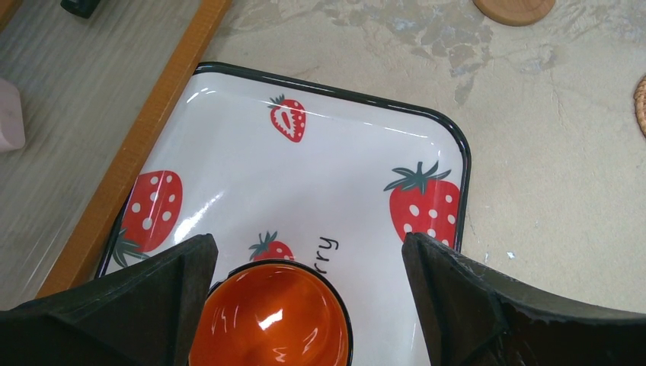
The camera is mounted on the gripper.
- Say which is nearer to the lens: the point at x=148, y=344 or the orange mug at x=270, y=321. Answer in a sentence.
- Between the point at x=148, y=344 and the orange mug at x=270, y=321, the one that comes first in depth is the point at x=148, y=344.
- Is the point at x=496, y=248 located more distant from the camera compared to the point at x=251, y=341? Reply YES or NO.
- YES.
- Depth of the point at x=467, y=65 from the viewer? Report lengths in cm. Answer in a sentence.
- Measured from the camera, the point at x=467, y=65 is 31.0 cm away.
